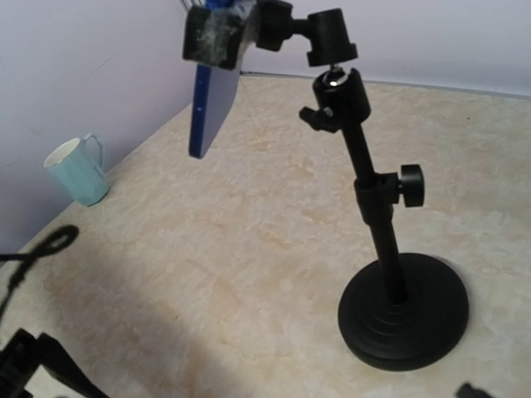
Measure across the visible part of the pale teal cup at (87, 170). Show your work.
True span ≈ 12.4 cm
Endpoints: (63, 143), (107, 192)
Span in the image = √((107 - 63)² + (192 - 143)²) = 66 px
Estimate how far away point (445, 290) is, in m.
0.330
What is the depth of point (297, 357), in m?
0.362
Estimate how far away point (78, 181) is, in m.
0.716
